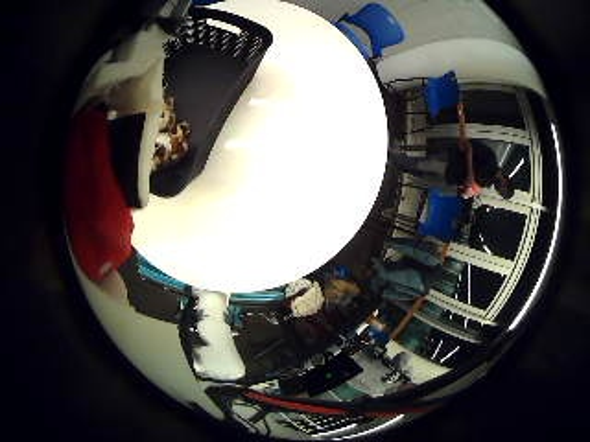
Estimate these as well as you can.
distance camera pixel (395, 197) 213.9 centimeters from the camera.
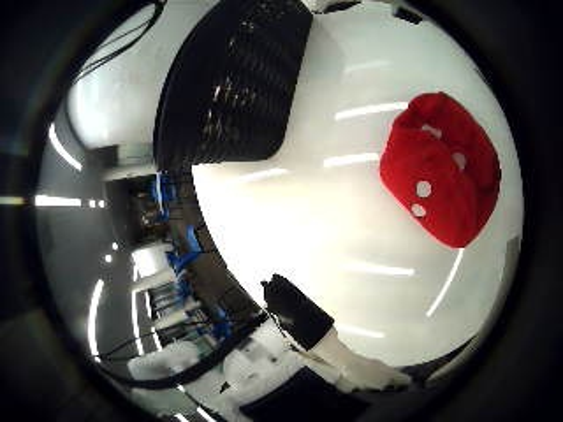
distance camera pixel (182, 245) 446.8 centimeters from the camera.
